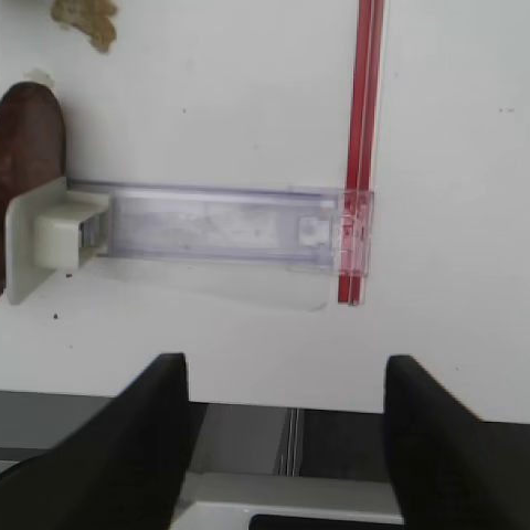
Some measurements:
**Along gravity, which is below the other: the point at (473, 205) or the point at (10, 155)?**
The point at (473, 205).

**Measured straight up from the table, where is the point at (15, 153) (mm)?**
50 mm.

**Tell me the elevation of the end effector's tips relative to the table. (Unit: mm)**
128 mm.

